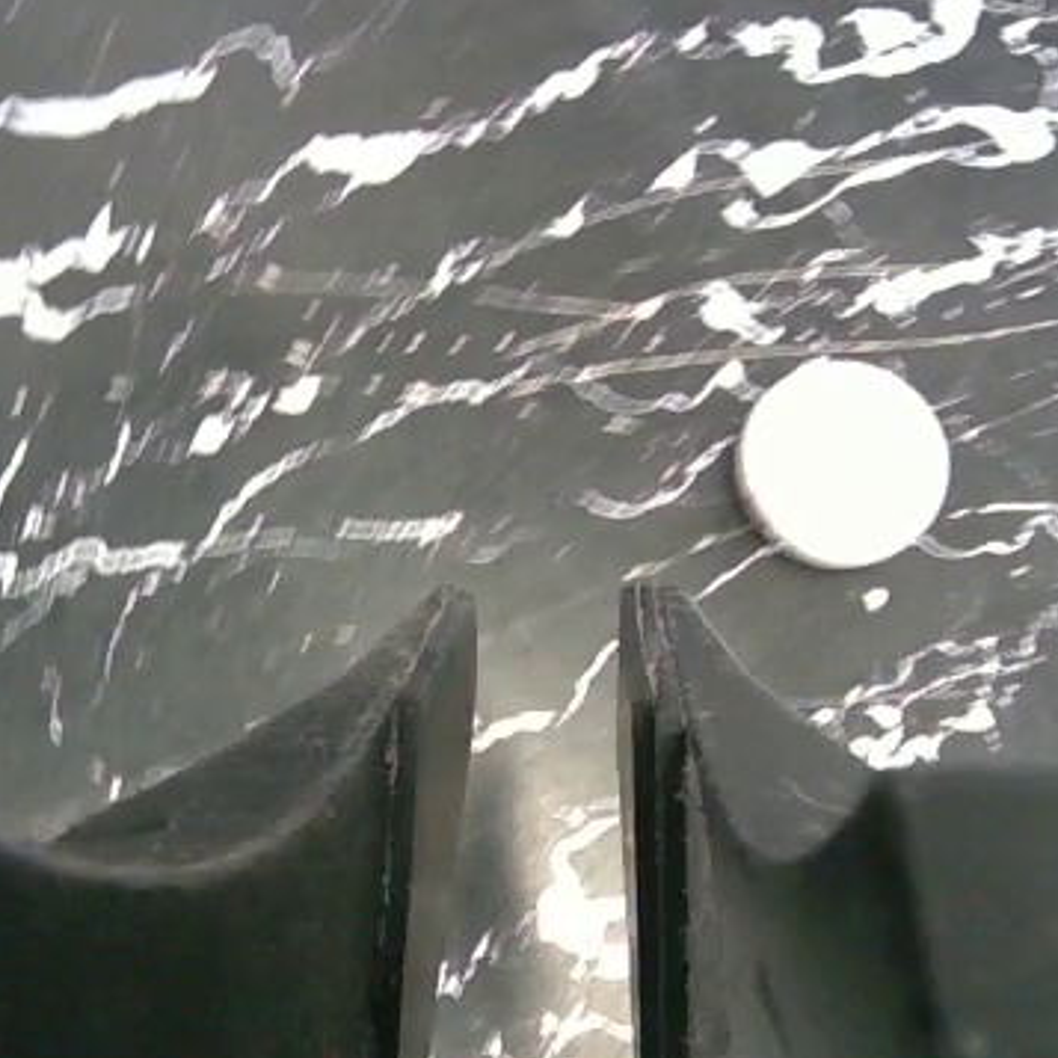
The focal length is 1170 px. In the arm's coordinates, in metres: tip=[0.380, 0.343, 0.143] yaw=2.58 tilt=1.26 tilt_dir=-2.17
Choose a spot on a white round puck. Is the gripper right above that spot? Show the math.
White round puck: at (840, 463)
Where the gripper would land: (487, 746)
Error right in the image ≈ 0.080 m
Error up in the image ≈ 0.063 m
Image right, in the arm's axes = (cos(yaw), sin(yaw)) = (cos(2.58), sin(2.58)) = (-0.846, 0.533)
Image up, in the arm's axes = (-sin(yaw), cos(yaw)) = (-0.533, -0.846)
Move = error right × image right + error up × image up = 0.080 × (-0.846, 0.533) + 0.063 × (-0.533, -0.846) = (-0.101, -0.011) m
New position = tip + move = (0.380, 0.343) + (-0.101, -0.011) = (0.279, 0.332) m
Distance to move = √((-0.101)² + (-0.011)²) = 0.102 m
Lined up (within 0.02 m)? 0.102 ≥ 0.02, so no
